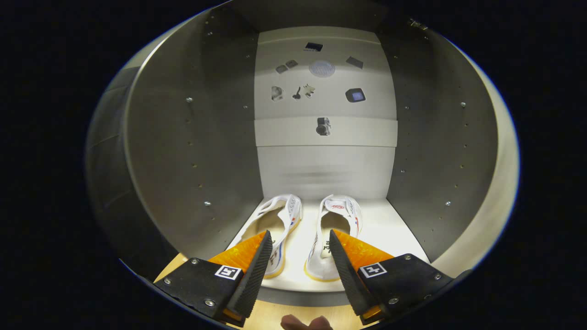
| the shoe cabinet located at column 183, row 151 or point column 322, row 195 in front | the shoe cabinet located at column 183, row 151 |
| point column 242, row 159 depth (from camera) | 28.3 cm |
| camera depth of point column 416, row 217 | 20.3 cm |
| estimated depth of point column 321, row 187 | 35.9 cm |
| farther of point column 196, row 120 and point column 400, row 123 | point column 400, row 123 |
